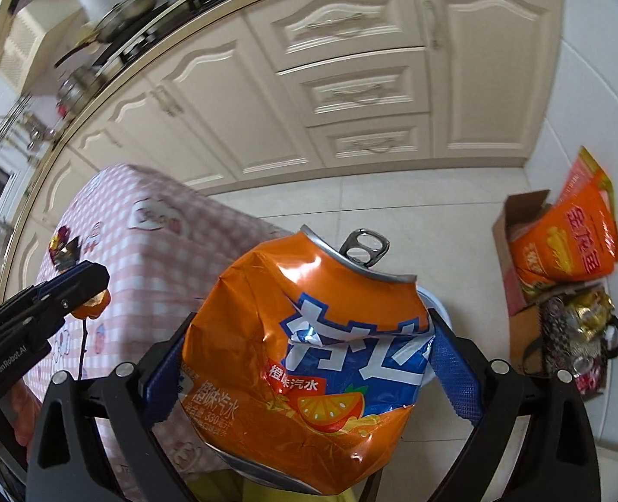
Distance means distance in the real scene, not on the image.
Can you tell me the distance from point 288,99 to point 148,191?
1.896 feet

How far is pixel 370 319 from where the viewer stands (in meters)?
0.090

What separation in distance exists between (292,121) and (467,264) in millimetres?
730

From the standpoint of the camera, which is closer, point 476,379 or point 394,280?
point 476,379

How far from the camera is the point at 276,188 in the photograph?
1.156 metres

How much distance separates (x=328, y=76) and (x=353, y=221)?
51.7cm

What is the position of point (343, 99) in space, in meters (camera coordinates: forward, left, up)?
(0.671, -0.097, 0.433)

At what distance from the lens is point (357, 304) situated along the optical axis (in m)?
0.091

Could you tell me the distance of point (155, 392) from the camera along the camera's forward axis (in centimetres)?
6.4

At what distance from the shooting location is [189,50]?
528 millimetres

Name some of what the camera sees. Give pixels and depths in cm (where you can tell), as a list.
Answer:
- crushed orange soda can [307,344]: 9.3 cm
- orange bag [570,240]
- cardboard box [522,227]

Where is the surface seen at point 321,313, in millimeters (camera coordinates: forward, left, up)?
(91, -4, -21)

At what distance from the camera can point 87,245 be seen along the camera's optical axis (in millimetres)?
279

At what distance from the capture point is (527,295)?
576 mm

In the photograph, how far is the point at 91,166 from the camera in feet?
3.484

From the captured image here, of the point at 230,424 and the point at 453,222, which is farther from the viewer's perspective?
the point at 453,222

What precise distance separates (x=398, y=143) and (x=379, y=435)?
0.890 meters
